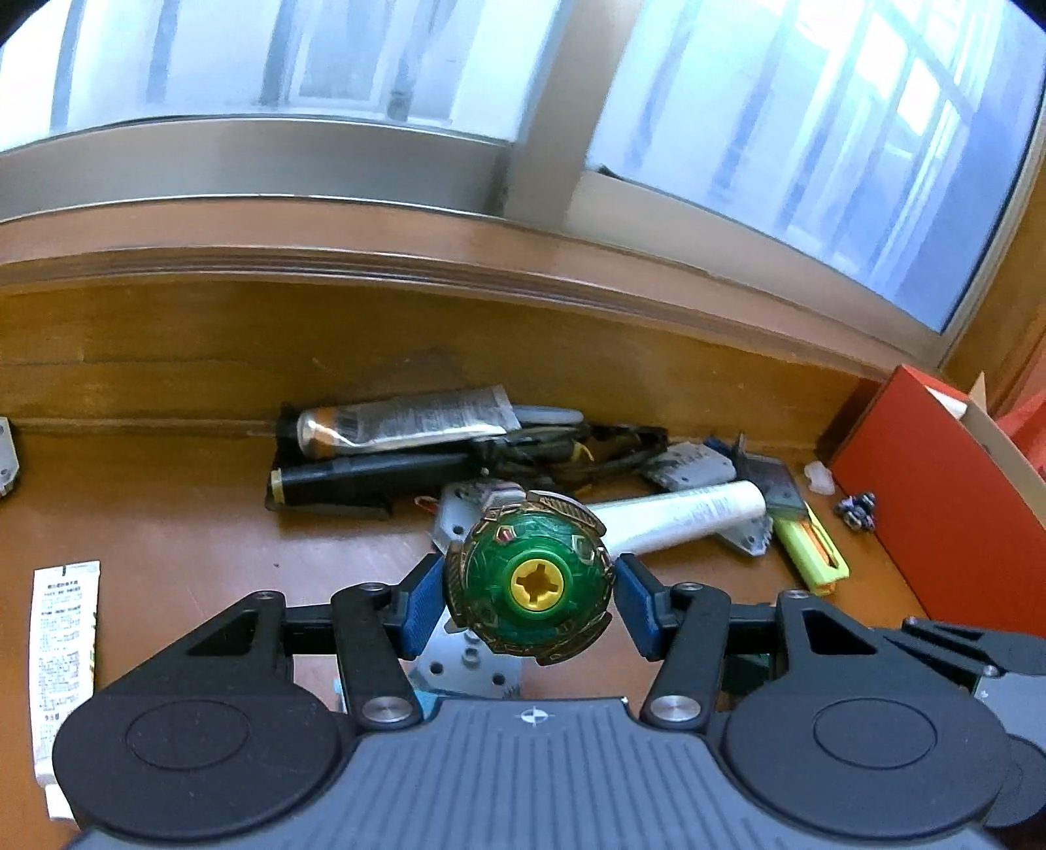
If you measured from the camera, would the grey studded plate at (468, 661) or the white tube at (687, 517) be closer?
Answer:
the grey studded plate
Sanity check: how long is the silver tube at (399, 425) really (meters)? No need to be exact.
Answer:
0.11 m
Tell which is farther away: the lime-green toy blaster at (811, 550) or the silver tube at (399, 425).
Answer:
the lime-green toy blaster
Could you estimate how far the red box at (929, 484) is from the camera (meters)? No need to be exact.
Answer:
0.29 m
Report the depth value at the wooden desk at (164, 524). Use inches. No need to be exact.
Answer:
7 in
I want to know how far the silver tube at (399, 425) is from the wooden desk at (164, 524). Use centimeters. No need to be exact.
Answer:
12 cm
